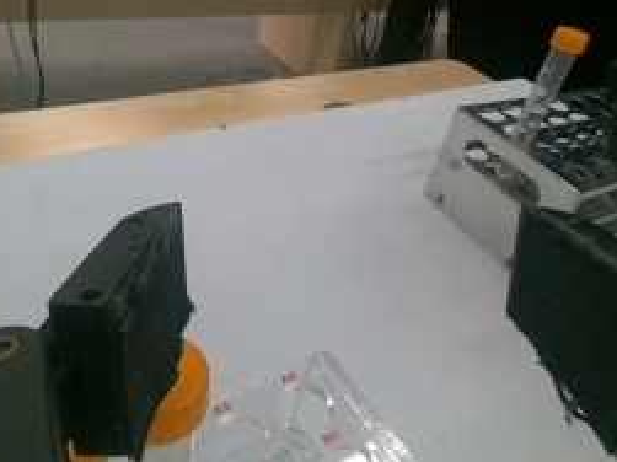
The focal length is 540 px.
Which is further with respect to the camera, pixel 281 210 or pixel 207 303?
pixel 281 210

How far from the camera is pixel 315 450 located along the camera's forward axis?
158mm

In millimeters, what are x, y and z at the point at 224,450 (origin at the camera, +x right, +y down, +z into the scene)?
(-24, 64, 153)

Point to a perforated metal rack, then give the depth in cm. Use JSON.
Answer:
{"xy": [512, 185], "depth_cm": 34.5}

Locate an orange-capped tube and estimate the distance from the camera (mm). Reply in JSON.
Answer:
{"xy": [175, 428], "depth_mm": 110}

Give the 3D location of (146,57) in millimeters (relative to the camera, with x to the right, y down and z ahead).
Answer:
(-636, -678, 2073)

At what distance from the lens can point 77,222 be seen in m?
0.313

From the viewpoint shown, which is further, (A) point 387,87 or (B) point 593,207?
(A) point 387,87

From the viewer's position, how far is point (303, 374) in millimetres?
177

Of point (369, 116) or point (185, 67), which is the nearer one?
point (369, 116)

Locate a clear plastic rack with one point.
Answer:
(315,455)

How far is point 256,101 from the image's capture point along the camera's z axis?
51.7 cm

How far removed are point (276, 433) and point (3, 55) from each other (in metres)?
1.678

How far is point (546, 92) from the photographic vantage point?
357mm

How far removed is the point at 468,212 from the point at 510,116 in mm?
69

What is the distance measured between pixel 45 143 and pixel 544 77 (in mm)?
364

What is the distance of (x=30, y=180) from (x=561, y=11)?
120.7cm

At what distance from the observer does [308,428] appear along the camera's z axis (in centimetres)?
16.3

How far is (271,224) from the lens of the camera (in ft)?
1.133

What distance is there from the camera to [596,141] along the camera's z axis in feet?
1.164
